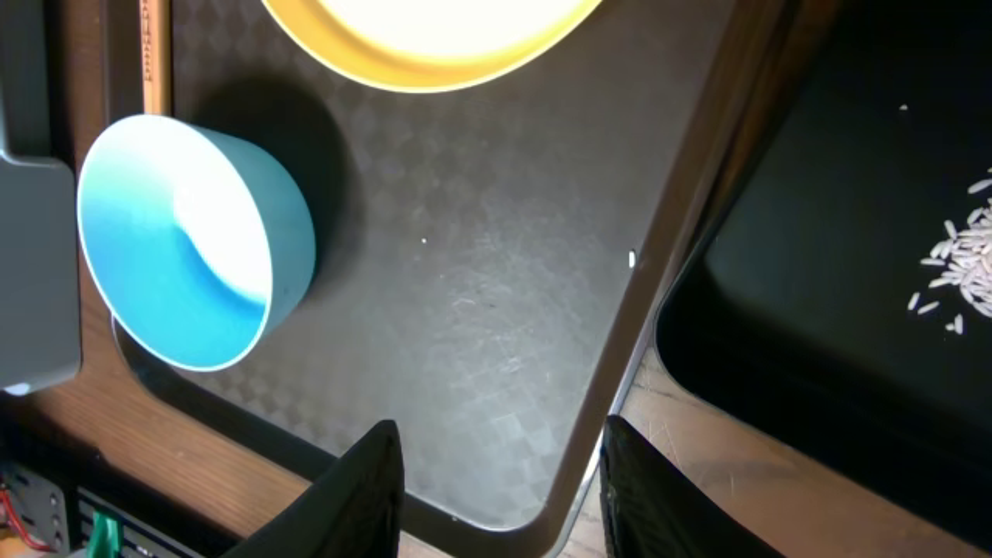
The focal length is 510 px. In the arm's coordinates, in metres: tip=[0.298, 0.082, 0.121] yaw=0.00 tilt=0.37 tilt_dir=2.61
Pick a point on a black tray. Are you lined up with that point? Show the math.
Black tray: pixel (794, 341)
Going straight down, the gripper lands at: (591, 288)
Gap right in the image: about 0.079 m
Gap up in the image: about -0.015 m
Image right, in the arm's axes = (cos(yaw), sin(yaw)) = (cos(0.00), sin(0.00)) = (1.000, 0.000)
Image up, in the arm's axes = (-sin(yaw), cos(yaw)) = (0.000, 1.000)
Move = gap right * image right + gap up * image up = 0.079 * (1.000, 0.000) + (-0.015) * (0.000, 1.000) = (0.079, -0.015) m
Target = tip + move = (0.298, 0.082) + (0.079, -0.015) = (0.377, 0.067) m
Distance to move = sqrt(0.079^2 + (-0.015)^2) = 0.080 m
Lined up (within 0.02 m)? 0.080 >= 0.02, so no
